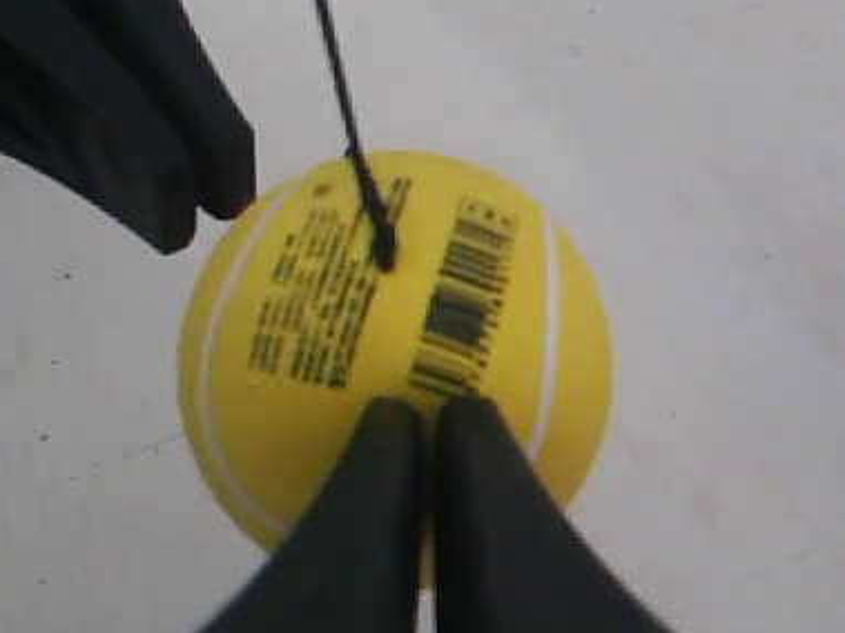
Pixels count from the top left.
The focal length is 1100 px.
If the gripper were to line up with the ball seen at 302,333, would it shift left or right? Easy: left.
